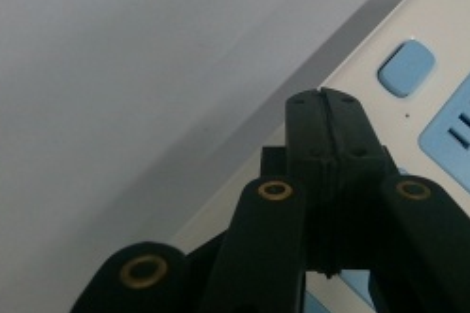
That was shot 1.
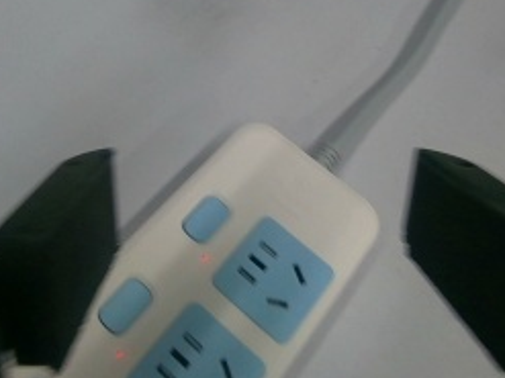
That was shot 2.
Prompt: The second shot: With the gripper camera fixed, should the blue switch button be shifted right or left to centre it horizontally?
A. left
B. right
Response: B

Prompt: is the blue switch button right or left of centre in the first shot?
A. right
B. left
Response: A

